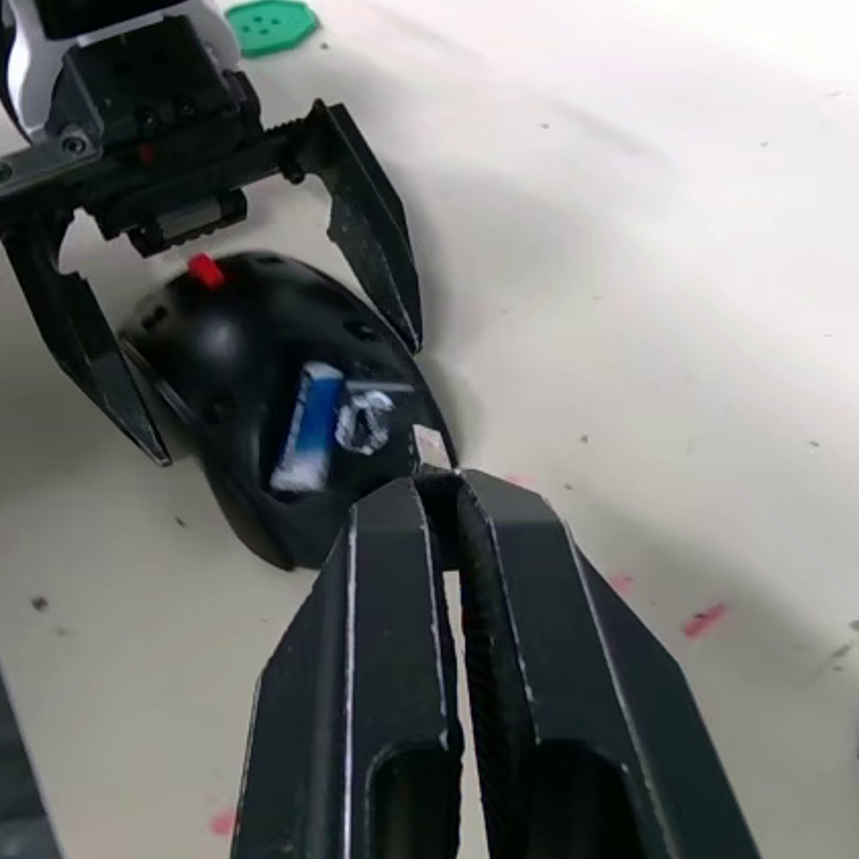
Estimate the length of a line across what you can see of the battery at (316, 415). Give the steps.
True span ≈ 3.2 cm
Endpoints: (295, 491), (331, 366)
Span in the image = √((331 - 295)² + (491 - 366)²) = 130 px
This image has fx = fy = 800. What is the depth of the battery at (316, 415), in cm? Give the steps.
Depth = focal length × true span / span in the image = 800 × 3.2 / 130 = 19.7 cm
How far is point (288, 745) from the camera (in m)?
0.06
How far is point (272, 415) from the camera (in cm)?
18.7
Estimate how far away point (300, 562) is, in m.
0.18
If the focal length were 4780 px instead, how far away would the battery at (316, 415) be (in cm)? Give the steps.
Depth = focal length × true span / span in the image = 4780 × 3.2 / 130 = 117.7 cm
